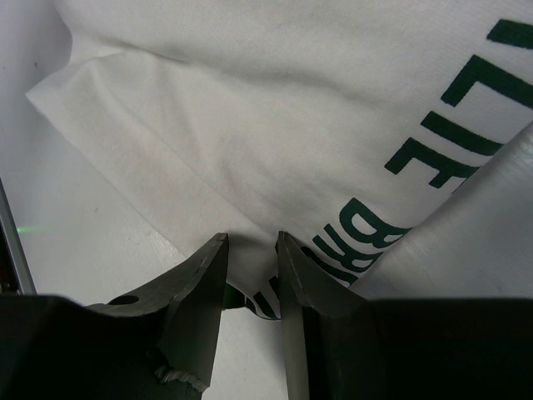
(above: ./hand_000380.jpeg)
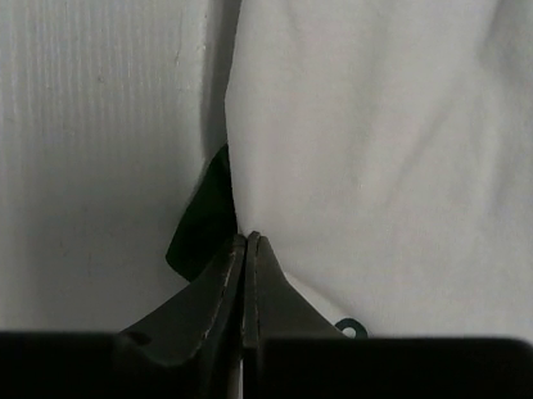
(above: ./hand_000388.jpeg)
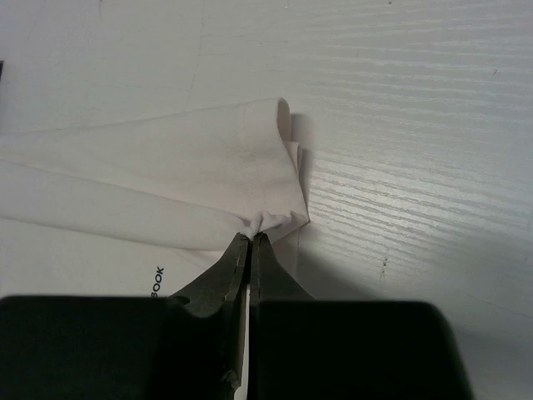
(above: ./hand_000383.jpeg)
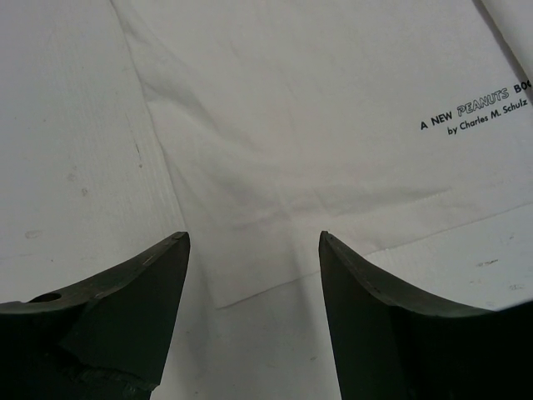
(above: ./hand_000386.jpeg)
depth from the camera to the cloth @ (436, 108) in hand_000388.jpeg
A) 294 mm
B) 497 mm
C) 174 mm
C
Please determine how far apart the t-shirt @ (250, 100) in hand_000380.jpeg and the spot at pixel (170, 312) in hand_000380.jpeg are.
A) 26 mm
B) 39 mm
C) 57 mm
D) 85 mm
D
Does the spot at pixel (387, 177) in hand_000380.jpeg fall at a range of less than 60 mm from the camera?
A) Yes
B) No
B
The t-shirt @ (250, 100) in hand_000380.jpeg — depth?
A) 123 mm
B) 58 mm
A
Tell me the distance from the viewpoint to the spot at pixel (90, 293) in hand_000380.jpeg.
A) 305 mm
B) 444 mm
A
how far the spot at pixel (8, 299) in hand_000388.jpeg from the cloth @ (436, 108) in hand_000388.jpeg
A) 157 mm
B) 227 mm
A
